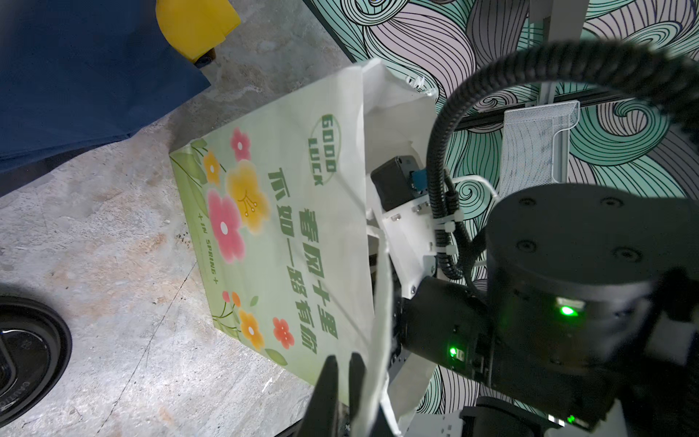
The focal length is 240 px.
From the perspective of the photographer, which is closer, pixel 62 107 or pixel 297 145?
pixel 297 145

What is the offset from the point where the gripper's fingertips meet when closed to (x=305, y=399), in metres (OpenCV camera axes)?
(-0.072, 0.252, 0.362)

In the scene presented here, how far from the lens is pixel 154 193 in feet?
0.88

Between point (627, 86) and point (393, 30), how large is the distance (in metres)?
0.60

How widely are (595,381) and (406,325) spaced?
0.317 ft

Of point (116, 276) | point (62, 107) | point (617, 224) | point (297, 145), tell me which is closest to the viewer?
point (617, 224)

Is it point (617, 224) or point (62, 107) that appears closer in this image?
point (617, 224)

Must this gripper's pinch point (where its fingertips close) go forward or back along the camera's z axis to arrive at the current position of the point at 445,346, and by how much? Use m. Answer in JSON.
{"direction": "forward", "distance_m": 0.068}

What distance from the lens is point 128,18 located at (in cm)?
20.6

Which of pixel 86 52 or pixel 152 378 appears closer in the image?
pixel 86 52

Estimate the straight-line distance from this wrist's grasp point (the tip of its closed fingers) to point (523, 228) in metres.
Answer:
0.09

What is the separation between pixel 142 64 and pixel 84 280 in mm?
191

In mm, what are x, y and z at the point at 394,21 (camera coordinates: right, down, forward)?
(108, -408, 525)

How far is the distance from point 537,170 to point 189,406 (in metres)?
0.84

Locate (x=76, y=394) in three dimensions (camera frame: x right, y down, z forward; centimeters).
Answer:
(-24.4, 14.4, 22.2)

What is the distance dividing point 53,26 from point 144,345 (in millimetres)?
267

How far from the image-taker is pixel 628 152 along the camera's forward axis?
603 millimetres

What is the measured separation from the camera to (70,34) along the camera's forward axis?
17.8cm

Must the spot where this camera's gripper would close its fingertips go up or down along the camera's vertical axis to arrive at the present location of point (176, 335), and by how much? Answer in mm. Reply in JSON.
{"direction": "down", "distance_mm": 70}

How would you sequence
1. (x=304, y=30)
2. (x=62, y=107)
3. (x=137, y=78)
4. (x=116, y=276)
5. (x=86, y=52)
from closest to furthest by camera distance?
1. (x=62, y=107)
2. (x=86, y=52)
3. (x=137, y=78)
4. (x=116, y=276)
5. (x=304, y=30)

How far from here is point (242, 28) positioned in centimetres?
35.1

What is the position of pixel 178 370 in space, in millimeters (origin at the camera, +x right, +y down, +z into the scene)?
(-196, 160, 288)

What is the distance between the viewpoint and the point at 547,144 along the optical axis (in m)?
0.63

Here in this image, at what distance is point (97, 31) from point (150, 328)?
25.8 cm

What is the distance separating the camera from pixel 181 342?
0.29m

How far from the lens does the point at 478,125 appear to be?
80.3cm

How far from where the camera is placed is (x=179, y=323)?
0.29 metres
